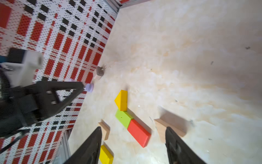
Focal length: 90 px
What is the depth gap between the gripper fingertips and the lilac hourglass located at [90, 87], along the approach direction only? Answer: 0.317 m
how much do we translate the arm in the plane at right angles to the fingers to target the red-orange brick located at [138, 134] Answer: 0.016 m right; 0.119 m down
Find the left/right offset of the lilac hourglass located at [90, 87] relative to the tips of the gripper. Answer: 0.201 m left
Would the red-orange brick located at [138, 134] remain out ahead of the end effector after it moves 0.05 m forward? Answer: Yes
